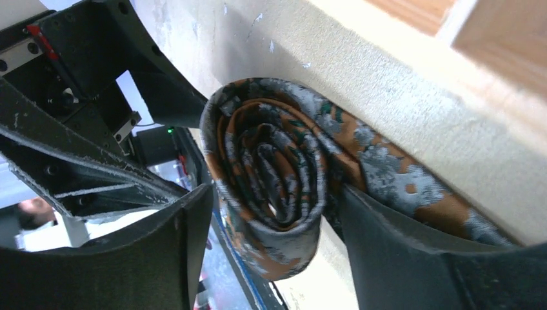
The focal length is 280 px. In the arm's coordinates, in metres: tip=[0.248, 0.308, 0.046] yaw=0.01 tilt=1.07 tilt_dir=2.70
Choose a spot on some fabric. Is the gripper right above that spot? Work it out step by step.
Fabric: pixel (289, 146)
Spot straight below the gripper: (275, 188)
Error right in the picture ≈ -0.006 m, after correcting for the viewing angle (in raw pixels, the point is right of the landing spot)
Error up in the picture ≈ 0.019 m
Picture right, in the arm's axes = (cos(yaw), sin(yaw)) = (cos(0.01), sin(0.01)) = (1.000, 0.010)
Picture up, in the arm's axes = (-sin(yaw), cos(yaw)) = (-0.010, 1.000)
Move = error right × picture right + error up × picture up = -0.006 × (1.000, 0.010) + 0.019 × (-0.010, 1.000) = (-0.006, 0.019) m
Target = tip + move = (0.248, 0.308) + (-0.006, 0.019) = (0.242, 0.327) m
Distance to move = √((-0.006)² + 0.019²) = 0.01992 m
Lined up (within 0.02 m)? 0.01992 < 0.02, so yes
